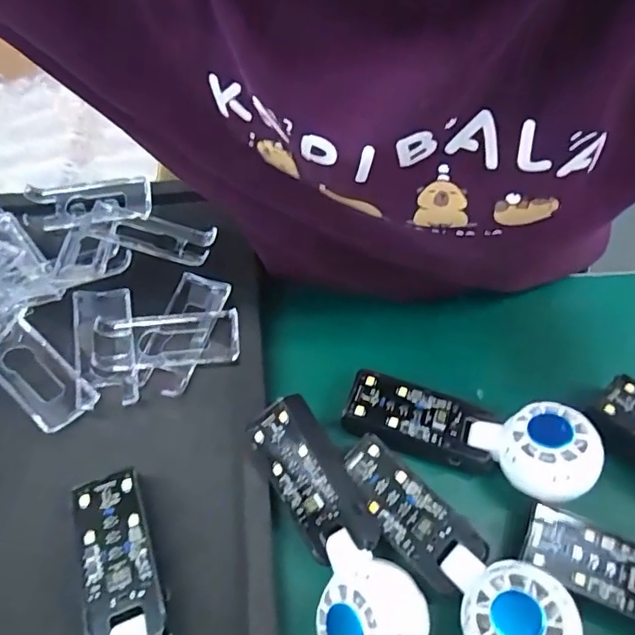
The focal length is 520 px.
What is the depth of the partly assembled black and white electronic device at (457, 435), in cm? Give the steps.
Opposite edges: (352, 384), (602, 472)
Physical span ~ 18.2 cm
Span in pixels = sqrt((602 - 352)**2 + (472 - 384)**2) = 265 px
Distance = focal length * physical span / span in pixels = 520 * 18.2 / 265 = 35.7 cm
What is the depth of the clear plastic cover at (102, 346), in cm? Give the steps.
Opposite edges: (110, 290), (123, 405)
Physical span ~ 9.2 cm
Span in pixels = sqrt((123 - 110)**2 + (405 - 290)**2) = 116 px
Distance = focal length * physical span / span in pixels = 520 * 9.2 / 116 = 41.2 cm
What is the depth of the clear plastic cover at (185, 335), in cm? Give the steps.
Opposite edges: (185, 272), (185, 391)
Physical span ~ 9.7 cm
Span in pixels = 391 - 272 = 119 px
Distance = focal length * physical span / span in pixels = 520 * 9.7 / 119 = 42.4 cm
